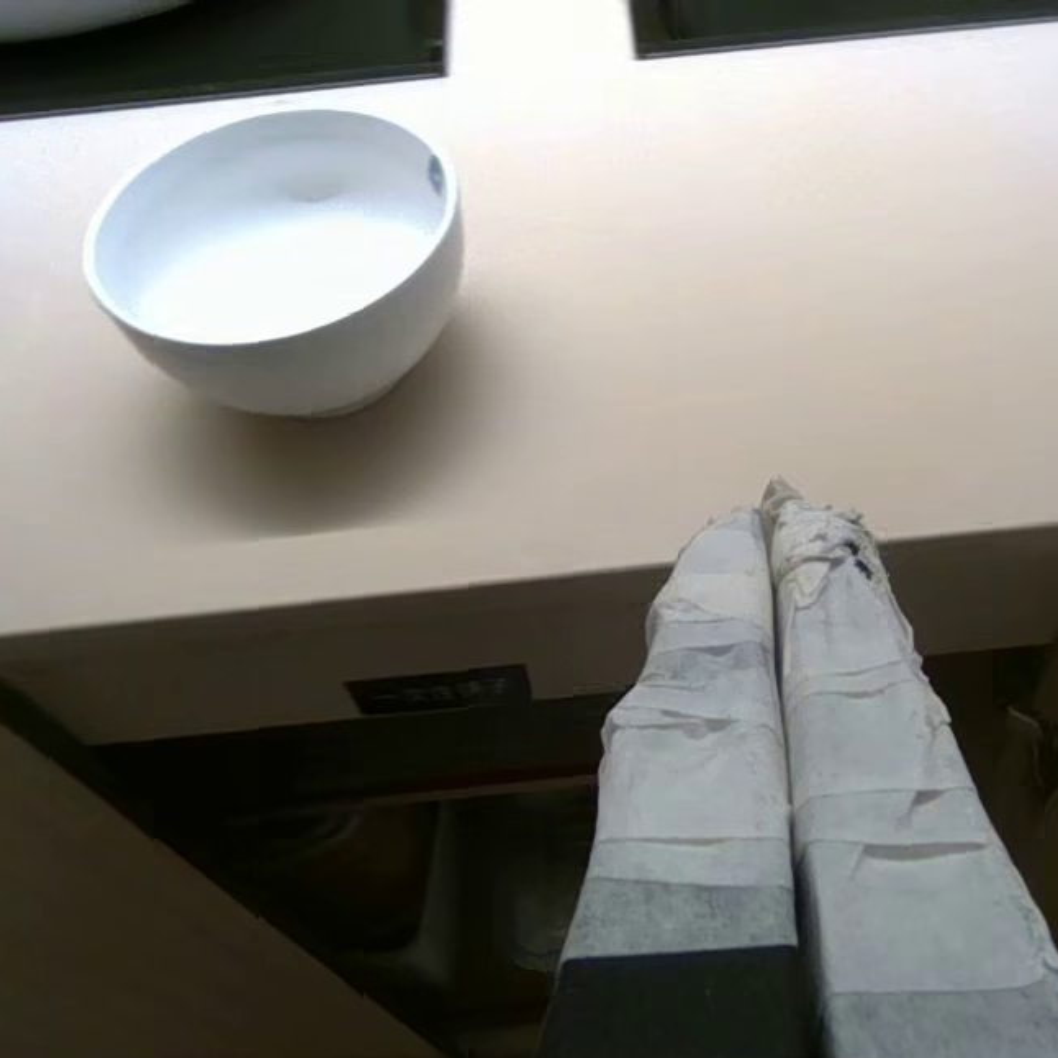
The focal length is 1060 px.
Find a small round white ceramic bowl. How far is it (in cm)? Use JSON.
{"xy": [274, 251], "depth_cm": 37.4}
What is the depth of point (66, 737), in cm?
39.8
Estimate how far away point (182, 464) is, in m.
0.352
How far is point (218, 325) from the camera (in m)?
0.356
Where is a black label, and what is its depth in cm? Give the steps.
Pixel: (485, 685)
Edge pixels: (352, 699), (528, 682)
Apparent size = √((528 - 352)² + (699 - 682)²) = 177 px
Real size ≈ 6.7 cm
Distance from the camera = focal length × real size / apparent size = 1060 × 6.7 / 177 = 40.1 cm
